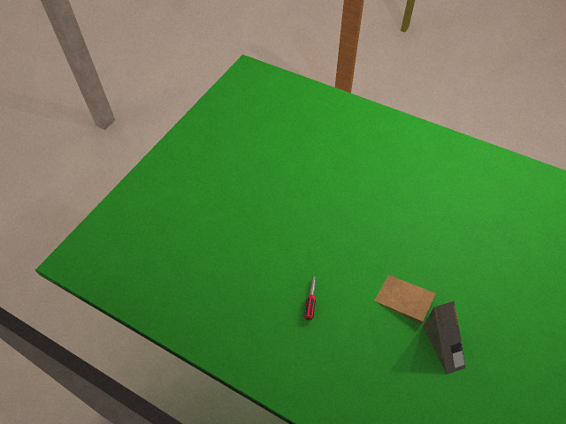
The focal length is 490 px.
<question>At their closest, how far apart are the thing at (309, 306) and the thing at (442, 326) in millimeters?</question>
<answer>248 mm.</answer>
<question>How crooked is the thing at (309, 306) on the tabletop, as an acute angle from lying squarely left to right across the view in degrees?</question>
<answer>81 deg.</answer>
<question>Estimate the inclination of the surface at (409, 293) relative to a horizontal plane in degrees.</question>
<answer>10 deg.</answer>
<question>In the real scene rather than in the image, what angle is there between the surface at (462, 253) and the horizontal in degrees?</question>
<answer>0 deg.</answer>
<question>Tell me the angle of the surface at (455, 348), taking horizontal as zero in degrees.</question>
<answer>43 deg.</answer>
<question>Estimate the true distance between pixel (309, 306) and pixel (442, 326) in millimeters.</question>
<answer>292 mm.</answer>
